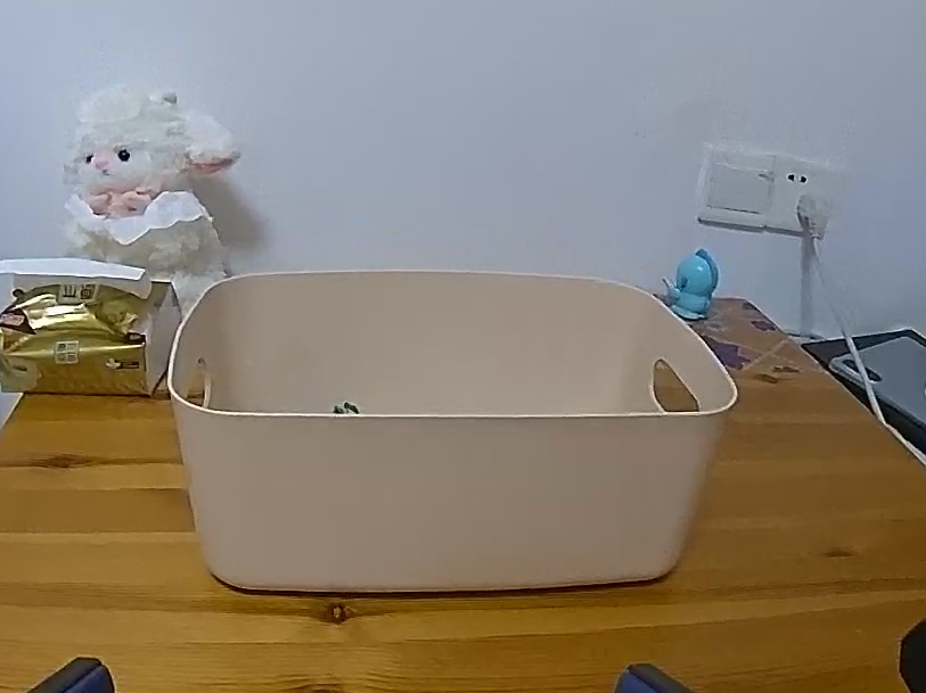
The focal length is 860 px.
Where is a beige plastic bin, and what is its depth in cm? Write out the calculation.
Location: (445, 464)
Endpoints: (177, 432), (722, 432)
Span in the image = 722 - 177 = 545 px
Physical span ≈ 27.3 cm
Distance from the camera = focal length * physical span / span in the image = 860 * 27.3 / 545 = 43.1 cm
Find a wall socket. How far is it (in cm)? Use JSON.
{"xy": [770, 186], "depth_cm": 85.1}
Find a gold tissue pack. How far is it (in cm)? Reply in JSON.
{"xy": [72, 341], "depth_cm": 65.3}
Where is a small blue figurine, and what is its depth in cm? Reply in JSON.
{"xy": [691, 280], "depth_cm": 82.7}
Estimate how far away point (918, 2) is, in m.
0.73
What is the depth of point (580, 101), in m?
0.80
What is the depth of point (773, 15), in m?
0.75
